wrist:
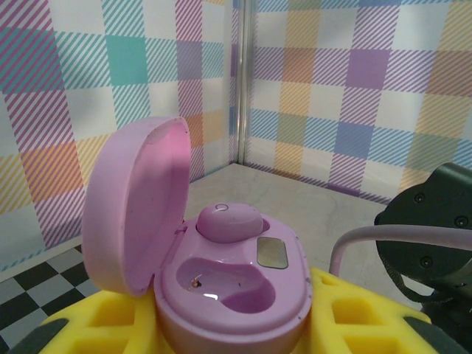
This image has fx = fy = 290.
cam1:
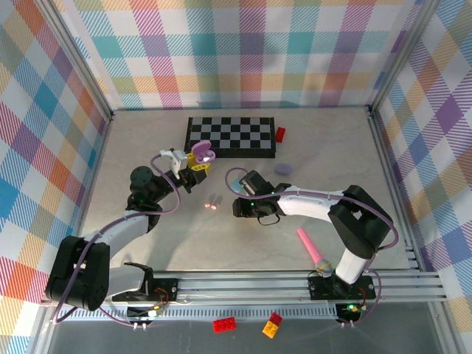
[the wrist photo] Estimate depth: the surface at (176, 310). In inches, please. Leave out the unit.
2.4
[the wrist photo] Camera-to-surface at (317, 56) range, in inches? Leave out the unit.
29.4
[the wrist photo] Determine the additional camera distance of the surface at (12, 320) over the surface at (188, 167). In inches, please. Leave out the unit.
8.3
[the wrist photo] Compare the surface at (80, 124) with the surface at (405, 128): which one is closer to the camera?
surface at (80, 124)
